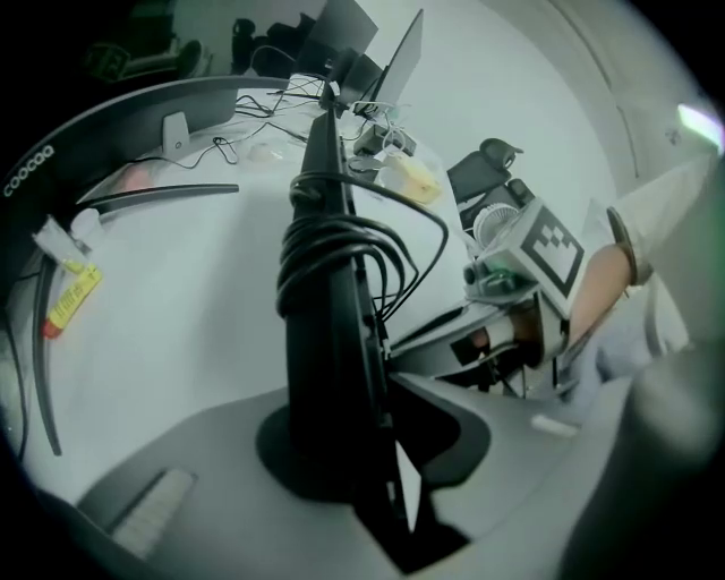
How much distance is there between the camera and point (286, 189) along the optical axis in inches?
7.65

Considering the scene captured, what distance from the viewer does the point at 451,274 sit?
30.3cm

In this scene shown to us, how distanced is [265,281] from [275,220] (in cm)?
7.7

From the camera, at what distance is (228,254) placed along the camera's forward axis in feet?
0.430

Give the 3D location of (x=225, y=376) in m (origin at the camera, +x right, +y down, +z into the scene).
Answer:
(-0.104, 0.064, 0.098)

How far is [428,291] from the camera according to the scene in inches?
9.69

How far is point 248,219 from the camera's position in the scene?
0.505 feet

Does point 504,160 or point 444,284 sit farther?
point 504,160

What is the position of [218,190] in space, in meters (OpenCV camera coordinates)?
(-0.166, -0.112, 0.140)

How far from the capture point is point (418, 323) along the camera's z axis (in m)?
0.209

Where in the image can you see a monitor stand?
(324,339)

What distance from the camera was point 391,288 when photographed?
0.211 m

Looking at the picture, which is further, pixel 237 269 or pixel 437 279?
pixel 437 279

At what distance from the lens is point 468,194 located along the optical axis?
2.413 feet

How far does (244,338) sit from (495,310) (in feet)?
0.609

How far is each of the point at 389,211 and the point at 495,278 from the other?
0.226 meters

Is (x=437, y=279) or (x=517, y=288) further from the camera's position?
(x=437, y=279)

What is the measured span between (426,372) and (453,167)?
126.4 centimetres
